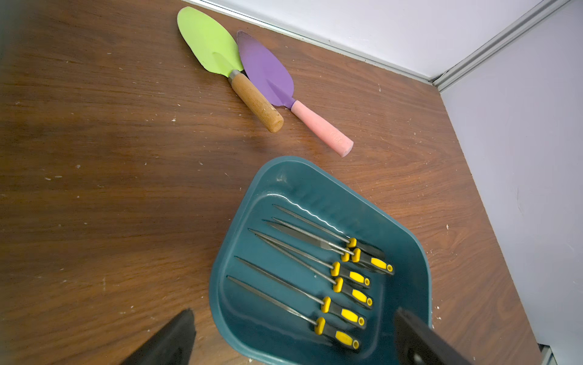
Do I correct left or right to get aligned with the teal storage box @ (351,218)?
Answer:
right
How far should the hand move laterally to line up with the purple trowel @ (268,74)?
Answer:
1.3 inches to the left
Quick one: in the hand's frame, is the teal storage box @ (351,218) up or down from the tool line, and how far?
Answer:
2.1 inches down
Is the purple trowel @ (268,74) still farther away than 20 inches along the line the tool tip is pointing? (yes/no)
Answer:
no
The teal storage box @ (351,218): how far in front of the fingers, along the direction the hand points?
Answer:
6.4 inches
